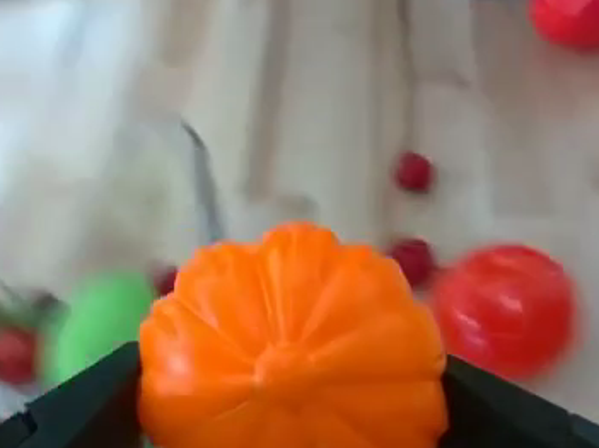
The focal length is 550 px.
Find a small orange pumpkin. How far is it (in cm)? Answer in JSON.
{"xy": [290, 377], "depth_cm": 7.7}
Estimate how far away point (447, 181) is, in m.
0.279
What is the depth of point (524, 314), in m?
0.196
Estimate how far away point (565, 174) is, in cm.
26.2
